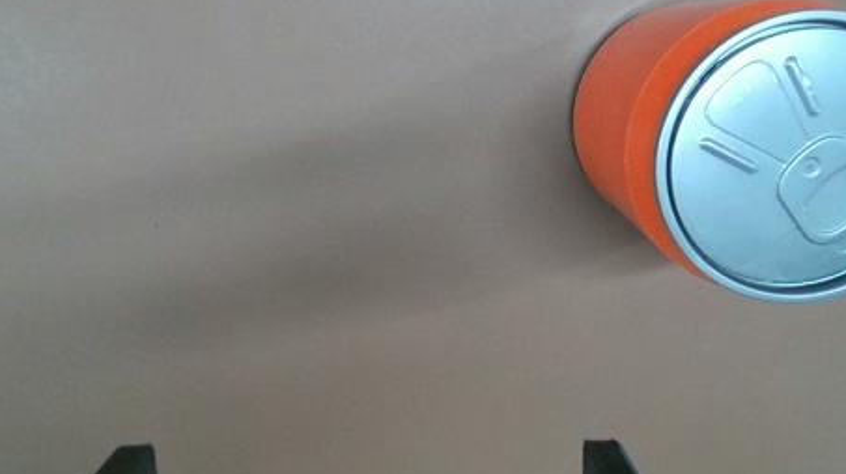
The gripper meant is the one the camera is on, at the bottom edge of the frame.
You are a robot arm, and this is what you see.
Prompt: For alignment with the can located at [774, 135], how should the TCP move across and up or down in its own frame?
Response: Move the gripper 20.7 centimetres to the right and 6.2 centimetres up.

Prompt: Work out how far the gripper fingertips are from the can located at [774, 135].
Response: The gap is 32.0 centimetres.

